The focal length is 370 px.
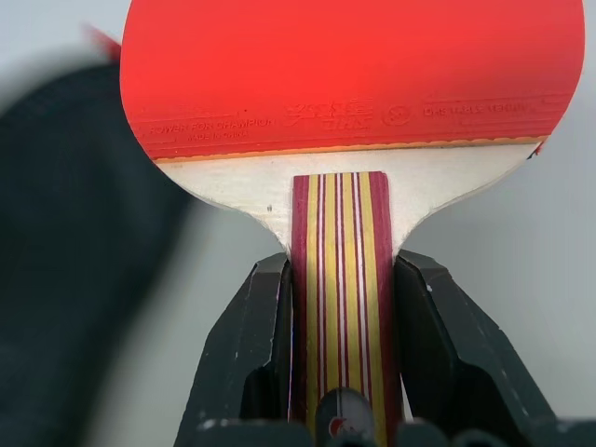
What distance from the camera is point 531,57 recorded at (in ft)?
0.310

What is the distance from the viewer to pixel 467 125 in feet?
0.320

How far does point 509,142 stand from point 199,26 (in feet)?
0.301

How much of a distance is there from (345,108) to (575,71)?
5.9 centimetres

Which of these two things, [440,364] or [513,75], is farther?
[513,75]

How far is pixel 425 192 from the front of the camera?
0.311ft

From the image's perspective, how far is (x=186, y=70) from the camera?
0.106 m

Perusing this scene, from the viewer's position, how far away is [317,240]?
0.089 meters

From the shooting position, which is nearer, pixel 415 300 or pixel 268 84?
pixel 415 300

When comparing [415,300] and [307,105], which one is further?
[307,105]

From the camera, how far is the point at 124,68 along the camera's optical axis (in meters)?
0.107

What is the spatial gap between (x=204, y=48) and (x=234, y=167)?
0.035 metres

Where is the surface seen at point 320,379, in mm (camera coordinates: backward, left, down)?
(-79, -6, 34)

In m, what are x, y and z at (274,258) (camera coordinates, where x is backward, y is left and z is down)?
(-0.095, 0.005, 0.009)

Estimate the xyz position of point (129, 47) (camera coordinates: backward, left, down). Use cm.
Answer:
(-10.7, 4.8, -5.2)

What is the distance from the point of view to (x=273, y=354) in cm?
6.1

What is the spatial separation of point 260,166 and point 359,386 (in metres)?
0.062

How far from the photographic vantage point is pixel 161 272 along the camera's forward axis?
0.568 ft

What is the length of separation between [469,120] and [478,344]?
0.062 meters

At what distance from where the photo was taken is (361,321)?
81mm
